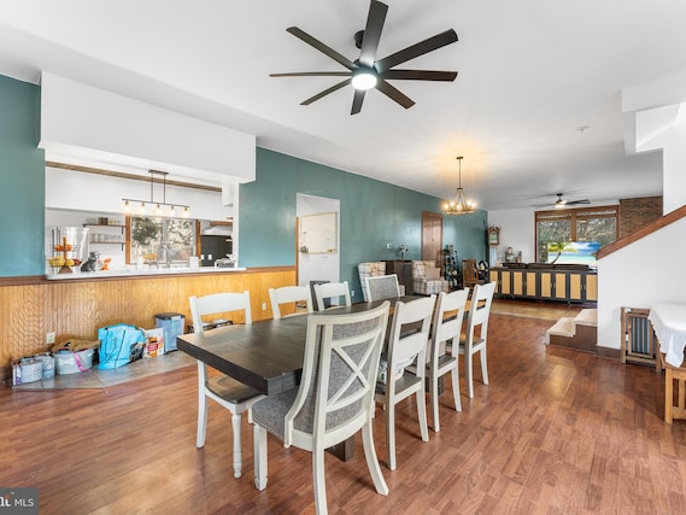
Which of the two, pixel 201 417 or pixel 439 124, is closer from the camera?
pixel 201 417

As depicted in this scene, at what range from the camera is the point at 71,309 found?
3370 millimetres

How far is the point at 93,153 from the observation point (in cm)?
334

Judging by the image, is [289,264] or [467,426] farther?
[289,264]

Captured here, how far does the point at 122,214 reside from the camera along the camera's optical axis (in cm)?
633

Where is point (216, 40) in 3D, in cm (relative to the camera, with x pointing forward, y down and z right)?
(247, -166, -97)

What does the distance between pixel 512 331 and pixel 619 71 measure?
11.8 feet

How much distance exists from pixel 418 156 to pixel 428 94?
2169 millimetres

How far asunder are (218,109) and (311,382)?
3.36m

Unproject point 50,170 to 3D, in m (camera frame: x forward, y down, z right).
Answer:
(5.56, -1.50, -5.06)

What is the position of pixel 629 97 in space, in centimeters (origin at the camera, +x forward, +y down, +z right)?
(314, -155, 277)

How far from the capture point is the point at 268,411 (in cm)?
158

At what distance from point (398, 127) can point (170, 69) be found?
2.57 m

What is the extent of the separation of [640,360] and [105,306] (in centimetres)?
588

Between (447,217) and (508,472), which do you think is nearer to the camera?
(508,472)

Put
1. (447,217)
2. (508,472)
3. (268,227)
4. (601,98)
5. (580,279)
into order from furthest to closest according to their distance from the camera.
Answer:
(447,217) → (580,279) → (268,227) → (601,98) → (508,472)

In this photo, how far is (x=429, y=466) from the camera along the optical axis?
1.88m

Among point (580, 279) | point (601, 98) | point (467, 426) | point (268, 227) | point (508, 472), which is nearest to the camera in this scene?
point (508, 472)

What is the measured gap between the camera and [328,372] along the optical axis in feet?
4.51

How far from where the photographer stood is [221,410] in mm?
2529

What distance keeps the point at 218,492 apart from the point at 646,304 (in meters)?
4.45

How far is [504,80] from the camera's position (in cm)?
298

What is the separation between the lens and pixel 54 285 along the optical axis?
10.7ft
